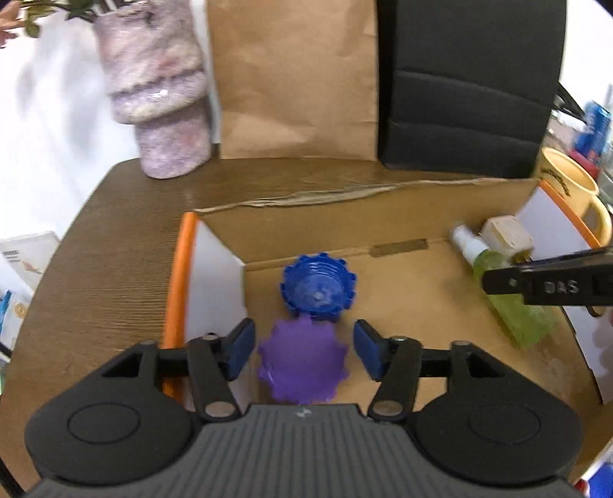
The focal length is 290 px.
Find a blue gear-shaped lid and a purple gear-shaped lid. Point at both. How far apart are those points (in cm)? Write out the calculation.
Blue gear-shaped lid: at (318, 286), depth ≈ 19.9 cm
Purple gear-shaped lid: at (303, 357), depth ≈ 13.8 cm
Offset across the image ≈ 3.1 cm
Depth offset = 19.9 - 13.8 = 6.1 cm
Total distance = √(offset across the image² + depth offset²) = √(3.1² + 6.1²) = 6.8 cm
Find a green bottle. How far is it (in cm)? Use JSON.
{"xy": [528, 324], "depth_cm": 15.6}
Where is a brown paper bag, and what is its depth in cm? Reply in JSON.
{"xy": [297, 64], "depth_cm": 28.0}
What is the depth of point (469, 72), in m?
0.24
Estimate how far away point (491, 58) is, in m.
0.22
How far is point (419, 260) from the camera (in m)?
0.24
